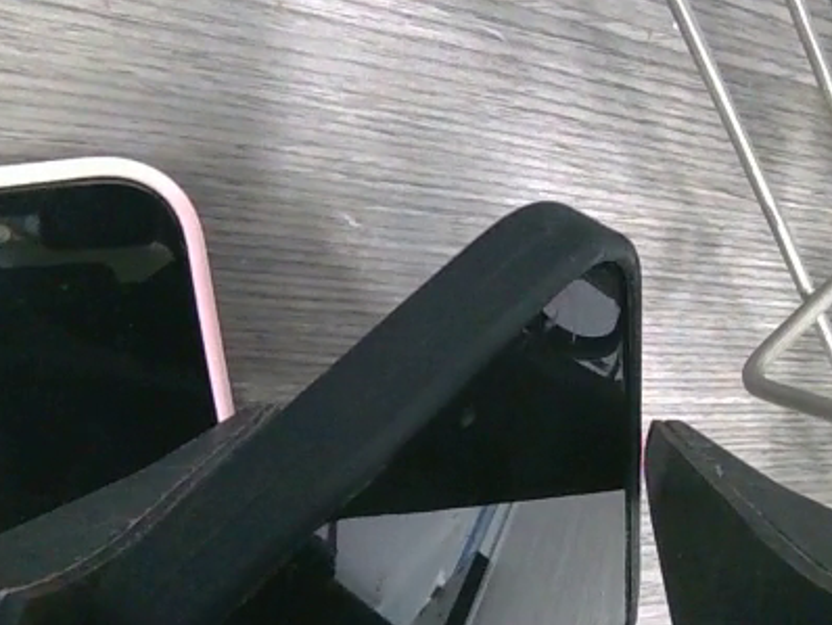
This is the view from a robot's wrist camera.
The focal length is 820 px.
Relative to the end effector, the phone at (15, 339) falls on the left.
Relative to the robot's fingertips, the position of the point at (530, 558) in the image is lower.
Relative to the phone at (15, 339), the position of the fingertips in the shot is lower.
